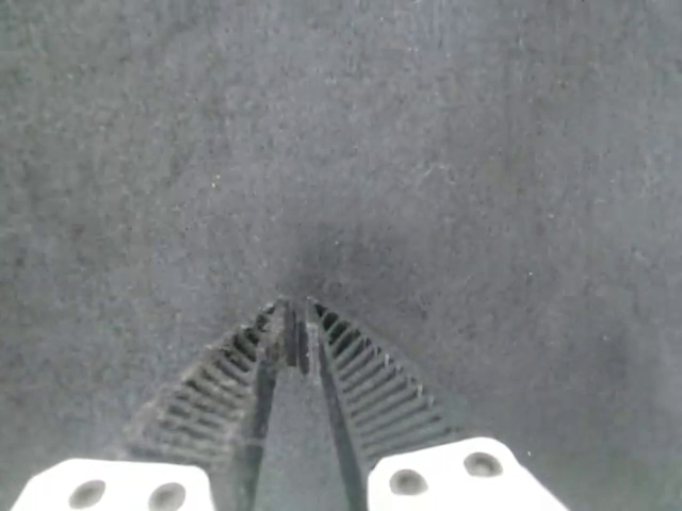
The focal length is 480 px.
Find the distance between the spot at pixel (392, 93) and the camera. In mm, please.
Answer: Estimated at 133mm.
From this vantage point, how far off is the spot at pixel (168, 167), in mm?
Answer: Roughly 127mm from the viewpoint.
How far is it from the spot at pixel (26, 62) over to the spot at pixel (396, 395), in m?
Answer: Estimated: 0.118m.
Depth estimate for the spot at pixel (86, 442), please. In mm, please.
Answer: Approximately 132mm.
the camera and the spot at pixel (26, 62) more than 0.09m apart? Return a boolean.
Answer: true
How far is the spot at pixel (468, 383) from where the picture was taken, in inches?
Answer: Close to 5.7in.
